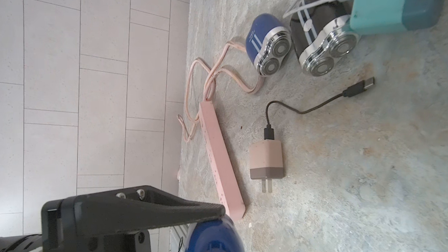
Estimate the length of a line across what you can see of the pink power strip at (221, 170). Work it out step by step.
Physical span ≈ 22.1 cm
Endpoints: (201, 102), (237, 219)
Span in pixels = √((237 − 201)² + (219 − 102)²) = 122 px
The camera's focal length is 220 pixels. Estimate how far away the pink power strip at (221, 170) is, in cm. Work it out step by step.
Distance = focal length × physical span / span in pixels = 220 × 22.1 / 122 = 39.9 cm
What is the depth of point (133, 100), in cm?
71.2
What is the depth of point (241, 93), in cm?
37.8
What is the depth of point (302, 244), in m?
0.249
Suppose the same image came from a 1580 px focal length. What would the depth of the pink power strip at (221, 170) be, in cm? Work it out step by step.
Distance = focal length × physical span / span in pixels = 1580 × 22.1 / 122 = 286.2 cm
